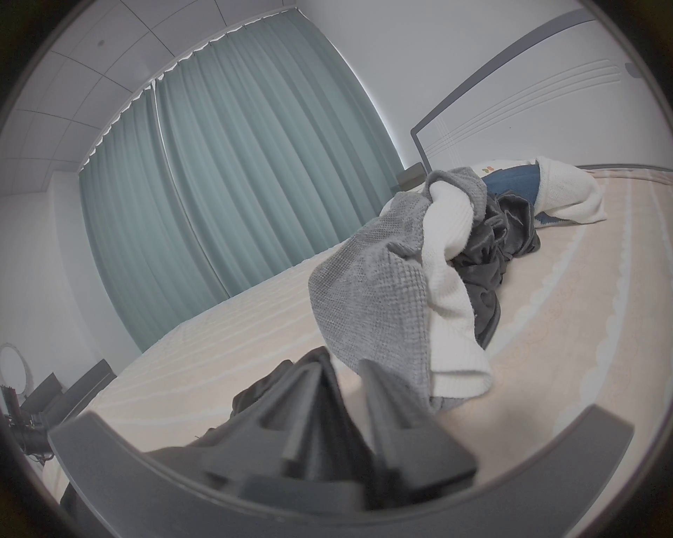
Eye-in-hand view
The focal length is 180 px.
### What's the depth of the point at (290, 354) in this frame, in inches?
8.5 in or so.

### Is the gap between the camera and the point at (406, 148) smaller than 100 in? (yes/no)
yes

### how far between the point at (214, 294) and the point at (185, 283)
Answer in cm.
30.2 cm

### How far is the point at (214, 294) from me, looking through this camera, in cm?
It's about 134.3 cm away.

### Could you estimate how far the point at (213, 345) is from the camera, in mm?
Maybe 365 mm.

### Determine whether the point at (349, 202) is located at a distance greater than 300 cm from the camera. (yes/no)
no

